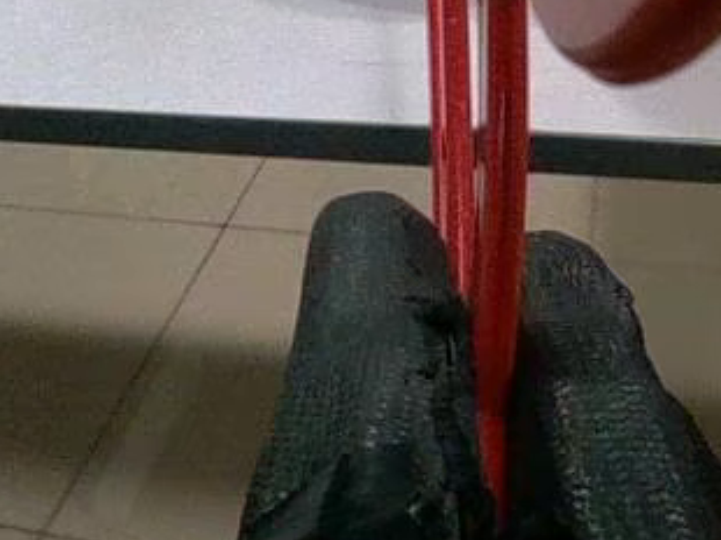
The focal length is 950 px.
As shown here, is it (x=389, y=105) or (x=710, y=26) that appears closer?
(x=710, y=26)

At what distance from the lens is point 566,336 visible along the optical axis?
0.229ft

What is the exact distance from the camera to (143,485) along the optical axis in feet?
3.434

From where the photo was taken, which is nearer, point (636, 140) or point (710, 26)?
point (710, 26)

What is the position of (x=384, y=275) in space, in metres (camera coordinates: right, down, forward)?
(0.002, 0.000, 0.074)

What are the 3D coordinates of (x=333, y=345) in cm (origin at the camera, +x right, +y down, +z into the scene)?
(-0.2, 0.5, 6.8)

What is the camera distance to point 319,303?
74 mm

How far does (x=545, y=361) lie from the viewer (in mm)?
68

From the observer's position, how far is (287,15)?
370mm

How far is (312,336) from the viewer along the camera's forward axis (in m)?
0.070

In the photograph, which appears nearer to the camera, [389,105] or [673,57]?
[673,57]

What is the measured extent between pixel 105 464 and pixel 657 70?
1.086 m

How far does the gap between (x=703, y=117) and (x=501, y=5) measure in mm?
241

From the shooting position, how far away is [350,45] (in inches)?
13.60

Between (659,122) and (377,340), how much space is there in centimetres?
24.3

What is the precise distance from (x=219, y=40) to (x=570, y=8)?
0.317 m

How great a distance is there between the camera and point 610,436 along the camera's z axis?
0.062 meters

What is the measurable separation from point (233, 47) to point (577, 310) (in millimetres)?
302

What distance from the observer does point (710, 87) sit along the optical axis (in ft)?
0.977

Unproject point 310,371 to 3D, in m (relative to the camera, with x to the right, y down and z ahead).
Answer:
(-0.004, 0.007, 0.067)
